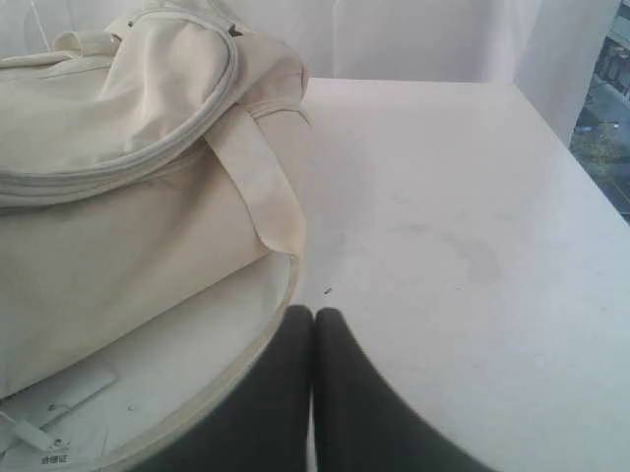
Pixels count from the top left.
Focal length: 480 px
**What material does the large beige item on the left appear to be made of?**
It appears to be made of woven fabric, such as canvas.

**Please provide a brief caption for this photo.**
Beige fabric bag on a white table

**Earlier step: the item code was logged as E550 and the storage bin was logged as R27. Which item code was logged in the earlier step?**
E550

**Report fingertip-to-point near (54,423) range.**
About 22.9 cm.

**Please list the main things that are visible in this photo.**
A beige fabric bag with a strap, a white table surface, a small tag-like item at the lower left, and dark gripper fingers are visible.

